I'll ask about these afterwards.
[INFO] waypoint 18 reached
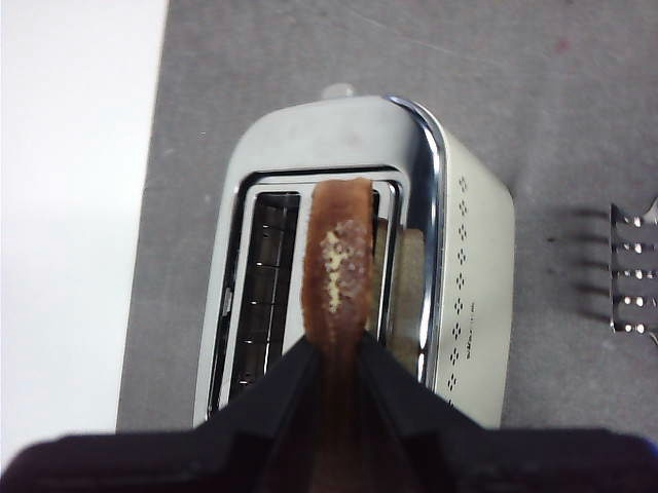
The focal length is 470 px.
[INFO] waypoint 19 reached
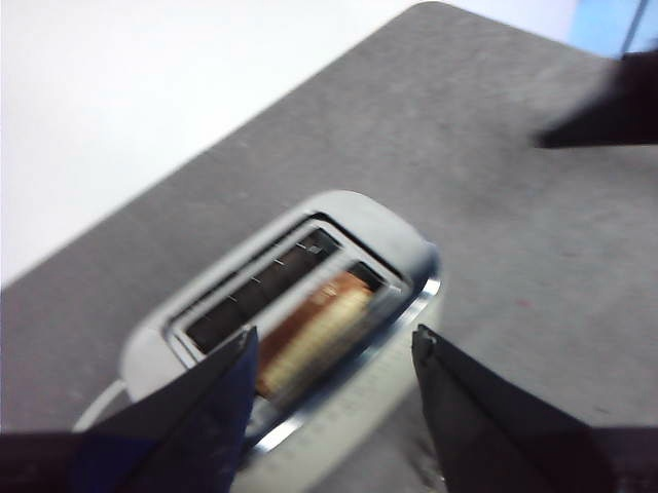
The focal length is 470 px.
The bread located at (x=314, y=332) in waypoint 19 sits 0.332 m from the camera.
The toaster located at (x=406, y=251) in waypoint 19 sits 0.384 m from the camera.
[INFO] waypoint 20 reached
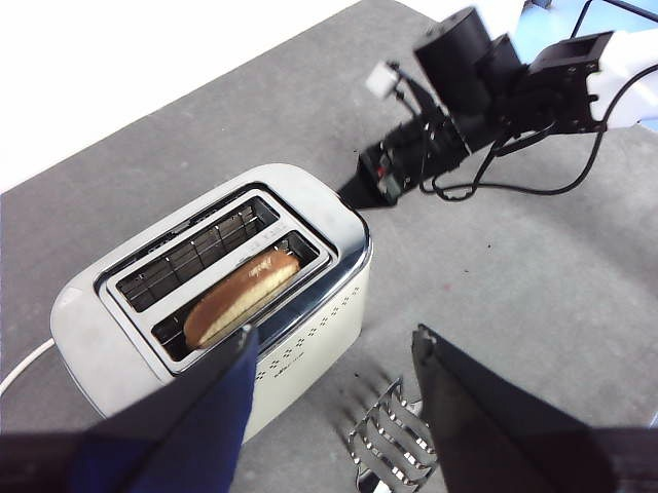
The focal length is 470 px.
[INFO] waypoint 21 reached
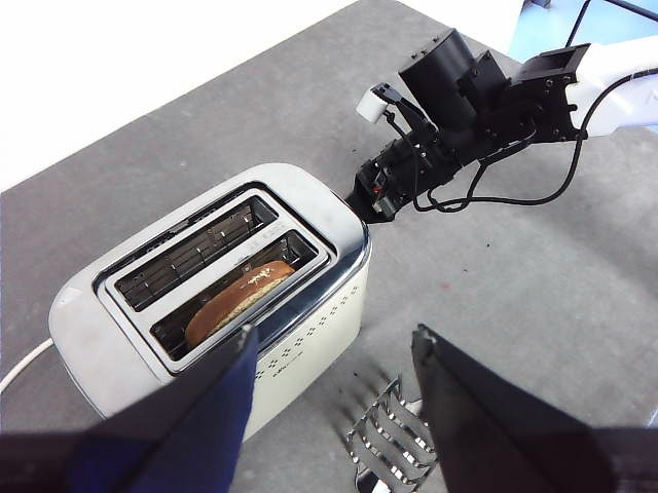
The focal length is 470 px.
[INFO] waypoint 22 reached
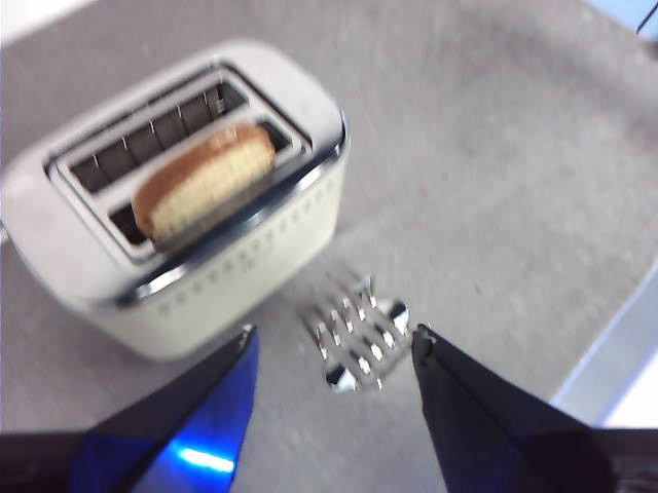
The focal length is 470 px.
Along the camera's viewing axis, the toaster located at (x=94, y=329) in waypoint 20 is 0.351 m out.
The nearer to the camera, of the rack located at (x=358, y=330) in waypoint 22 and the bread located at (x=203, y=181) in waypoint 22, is the bread.
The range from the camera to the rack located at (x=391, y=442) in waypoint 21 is 0.476 m.
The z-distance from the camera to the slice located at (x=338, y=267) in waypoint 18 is 0.111 m.
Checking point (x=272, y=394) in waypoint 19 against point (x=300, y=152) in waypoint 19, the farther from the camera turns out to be point (x=300, y=152) in waypoint 19.
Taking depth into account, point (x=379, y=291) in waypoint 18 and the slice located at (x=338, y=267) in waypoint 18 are 0.132 m apart.
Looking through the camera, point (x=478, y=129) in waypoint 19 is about 0.712 m away.
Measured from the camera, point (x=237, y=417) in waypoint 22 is 0.083 m away.
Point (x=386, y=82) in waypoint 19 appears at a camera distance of 0.806 m.
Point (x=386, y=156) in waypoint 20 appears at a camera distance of 0.505 m.
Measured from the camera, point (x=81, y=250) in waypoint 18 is 0.597 m away.
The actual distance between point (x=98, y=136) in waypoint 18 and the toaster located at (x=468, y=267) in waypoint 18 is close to 0.539 m.
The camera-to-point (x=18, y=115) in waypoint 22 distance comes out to 0.568 m.
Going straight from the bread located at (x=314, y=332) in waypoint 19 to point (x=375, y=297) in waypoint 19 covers 0.061 m.
